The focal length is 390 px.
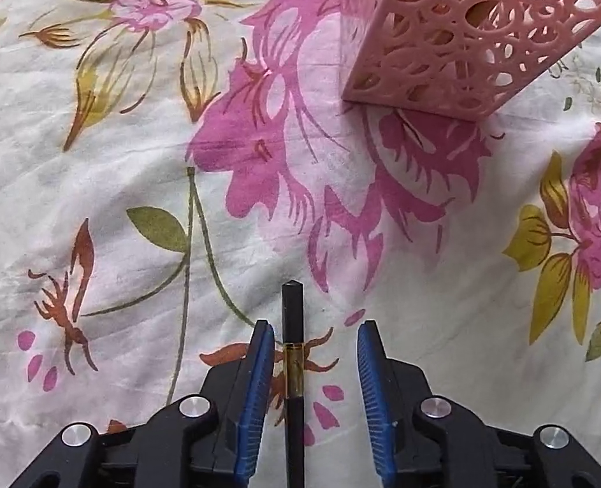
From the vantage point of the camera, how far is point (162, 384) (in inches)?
5.13

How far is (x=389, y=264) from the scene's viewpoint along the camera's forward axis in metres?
0.15

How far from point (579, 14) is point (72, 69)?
0.642 feet

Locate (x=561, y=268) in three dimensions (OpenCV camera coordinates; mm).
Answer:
(124, 12, 158)

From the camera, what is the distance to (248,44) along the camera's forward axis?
0.508 feet

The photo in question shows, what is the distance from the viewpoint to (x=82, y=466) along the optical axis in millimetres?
58

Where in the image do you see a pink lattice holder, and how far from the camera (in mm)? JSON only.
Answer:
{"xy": [478, 32], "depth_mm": 102}

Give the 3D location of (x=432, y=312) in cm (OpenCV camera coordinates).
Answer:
(5.2, 2.7, 14.8)

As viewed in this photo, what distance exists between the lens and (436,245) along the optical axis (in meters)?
0.15

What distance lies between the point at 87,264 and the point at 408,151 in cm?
13.6

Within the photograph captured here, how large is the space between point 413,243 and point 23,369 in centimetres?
16.4

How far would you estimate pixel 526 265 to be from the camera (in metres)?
0.16

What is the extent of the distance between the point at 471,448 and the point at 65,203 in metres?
0.15

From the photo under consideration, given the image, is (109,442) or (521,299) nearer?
(109,442)

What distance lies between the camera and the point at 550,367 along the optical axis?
15.1 centimetres

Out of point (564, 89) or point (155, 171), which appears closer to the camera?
point (155, 171)

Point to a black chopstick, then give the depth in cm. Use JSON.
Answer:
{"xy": [294, 459], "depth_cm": 13.2}

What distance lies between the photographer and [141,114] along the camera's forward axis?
5.68 inches

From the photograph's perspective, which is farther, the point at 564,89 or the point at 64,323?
the point at 564,89
